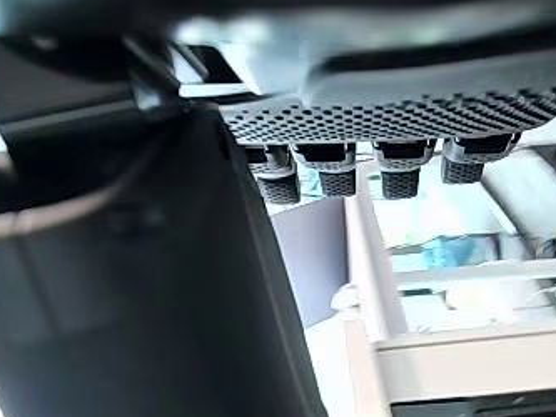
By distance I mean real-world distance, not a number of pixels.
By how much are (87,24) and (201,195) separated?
1.9 cm

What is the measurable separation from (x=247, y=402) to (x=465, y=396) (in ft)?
2.032

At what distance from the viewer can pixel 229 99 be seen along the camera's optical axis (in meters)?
0.083

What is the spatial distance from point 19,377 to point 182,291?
0.71 inches

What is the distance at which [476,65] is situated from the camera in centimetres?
5.6

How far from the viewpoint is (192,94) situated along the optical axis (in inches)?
3.07

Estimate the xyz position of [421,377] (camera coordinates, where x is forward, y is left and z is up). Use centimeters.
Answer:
(62.3, -18.8, -22.3)

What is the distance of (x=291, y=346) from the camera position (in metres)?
0.065

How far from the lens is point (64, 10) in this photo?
53 millimetres

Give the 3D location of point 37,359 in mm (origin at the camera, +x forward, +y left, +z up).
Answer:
(53, 24, -15)

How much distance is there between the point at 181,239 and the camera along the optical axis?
2.14 inches

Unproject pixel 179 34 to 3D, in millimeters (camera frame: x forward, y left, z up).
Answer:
(55, 9, 17)

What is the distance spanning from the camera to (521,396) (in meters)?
0.579

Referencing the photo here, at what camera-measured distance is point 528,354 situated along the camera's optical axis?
2.089 feet

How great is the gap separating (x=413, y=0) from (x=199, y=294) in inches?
1.41

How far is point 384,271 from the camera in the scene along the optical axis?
84.6cm

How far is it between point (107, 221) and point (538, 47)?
4.7 cm
